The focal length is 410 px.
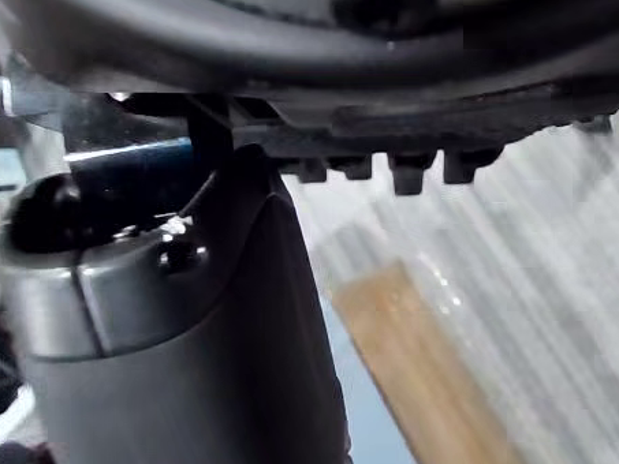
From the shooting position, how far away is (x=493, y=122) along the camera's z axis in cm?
7.1

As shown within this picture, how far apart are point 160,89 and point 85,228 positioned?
2.4cm

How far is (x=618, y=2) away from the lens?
0.05 meters

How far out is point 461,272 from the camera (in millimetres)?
731

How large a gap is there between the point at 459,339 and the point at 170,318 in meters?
0.82

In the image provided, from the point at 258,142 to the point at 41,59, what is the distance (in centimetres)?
3.8

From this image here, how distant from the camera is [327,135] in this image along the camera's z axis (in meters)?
0.08

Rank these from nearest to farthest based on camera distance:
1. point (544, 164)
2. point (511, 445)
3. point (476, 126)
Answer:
point (476, 126) < point (544, 164) < point (511, 445)

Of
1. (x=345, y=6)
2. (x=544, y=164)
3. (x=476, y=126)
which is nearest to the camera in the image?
(x=345, y=6)

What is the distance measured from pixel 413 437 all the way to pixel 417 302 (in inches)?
8.96

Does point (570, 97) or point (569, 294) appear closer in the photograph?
point (570, 97)

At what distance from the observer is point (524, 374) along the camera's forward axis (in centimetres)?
73.4

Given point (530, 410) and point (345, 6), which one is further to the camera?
point (530, 410)

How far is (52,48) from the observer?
5.9cm

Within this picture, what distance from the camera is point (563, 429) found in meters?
0.72

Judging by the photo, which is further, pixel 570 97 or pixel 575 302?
pixel 575 302

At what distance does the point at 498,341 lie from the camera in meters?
0.74

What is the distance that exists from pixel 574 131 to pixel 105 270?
650 mm

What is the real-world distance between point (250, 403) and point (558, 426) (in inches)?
34.35

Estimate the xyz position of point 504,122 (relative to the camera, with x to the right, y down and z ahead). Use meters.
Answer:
(0.035, -0.020, 0.071)

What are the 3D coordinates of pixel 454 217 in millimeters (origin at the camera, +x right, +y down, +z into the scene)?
(253, -25, 700)

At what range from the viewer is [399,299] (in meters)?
0.75

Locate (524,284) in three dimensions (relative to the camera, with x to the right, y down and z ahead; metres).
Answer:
(0.359, 0.088, 0.671)
